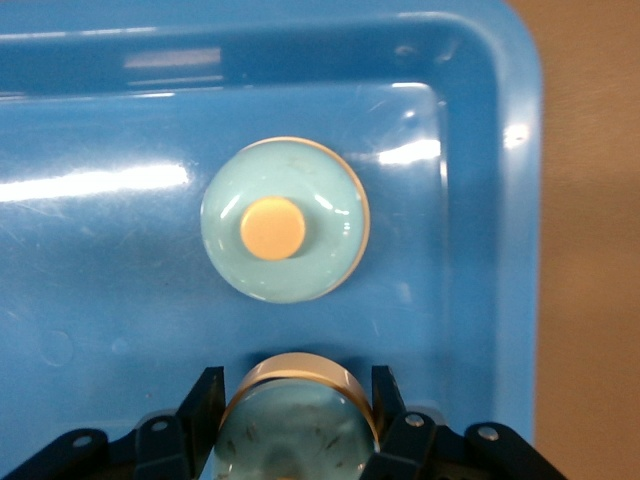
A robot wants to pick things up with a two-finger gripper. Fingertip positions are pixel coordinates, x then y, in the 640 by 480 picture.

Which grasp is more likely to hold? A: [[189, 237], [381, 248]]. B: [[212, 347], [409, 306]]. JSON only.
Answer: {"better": "A", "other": "misses"}

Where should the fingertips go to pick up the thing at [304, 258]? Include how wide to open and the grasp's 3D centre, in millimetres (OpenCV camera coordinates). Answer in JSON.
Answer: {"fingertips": [[238, 117], [331, 316]], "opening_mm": 84, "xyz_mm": [-14, -8, 148]}

